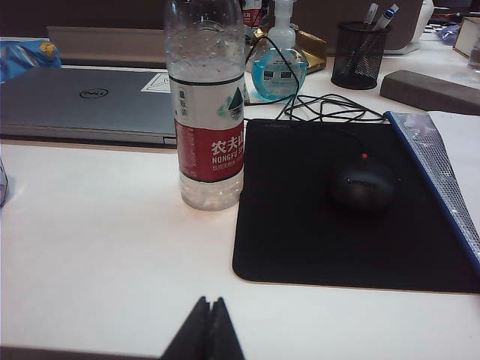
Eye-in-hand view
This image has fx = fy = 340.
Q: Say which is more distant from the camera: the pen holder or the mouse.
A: The pen holder is the farther one.
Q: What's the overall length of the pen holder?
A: That's around 115 millimeters.
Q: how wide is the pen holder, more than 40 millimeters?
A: Yes
